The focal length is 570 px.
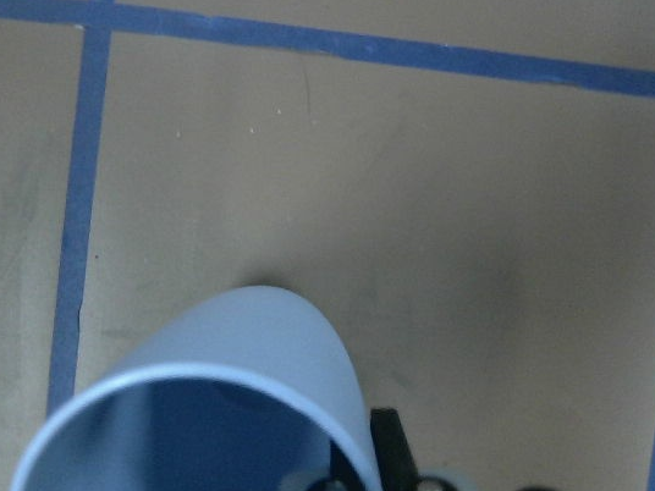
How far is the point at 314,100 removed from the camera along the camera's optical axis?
0.21m

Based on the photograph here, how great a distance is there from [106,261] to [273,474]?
0.324ft

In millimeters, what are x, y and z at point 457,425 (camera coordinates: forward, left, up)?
(222, -50, -70)

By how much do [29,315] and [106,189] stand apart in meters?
0.06

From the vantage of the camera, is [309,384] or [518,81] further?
[518,81]

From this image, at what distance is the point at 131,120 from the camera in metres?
0.21

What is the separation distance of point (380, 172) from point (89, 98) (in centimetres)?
11.2

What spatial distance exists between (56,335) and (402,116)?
155mm

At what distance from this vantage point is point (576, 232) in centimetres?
21.7

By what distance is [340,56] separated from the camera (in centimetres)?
21.0

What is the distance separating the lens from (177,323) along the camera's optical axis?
0.17m

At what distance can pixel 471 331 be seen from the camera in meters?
0.22

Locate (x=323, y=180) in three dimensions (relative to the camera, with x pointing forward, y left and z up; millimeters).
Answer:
(213, 2, 25)

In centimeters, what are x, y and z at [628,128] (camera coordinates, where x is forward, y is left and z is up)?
(21.5, -11.4, 4.4)

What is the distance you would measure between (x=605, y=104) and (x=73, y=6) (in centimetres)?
20.1

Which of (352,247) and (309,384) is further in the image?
(352,247)

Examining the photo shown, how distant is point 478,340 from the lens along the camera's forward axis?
219 mm

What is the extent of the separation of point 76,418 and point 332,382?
6.6 centimetres

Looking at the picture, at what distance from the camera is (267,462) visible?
196 millimetres

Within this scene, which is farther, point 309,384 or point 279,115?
point 279,115

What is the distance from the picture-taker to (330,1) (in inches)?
8.21
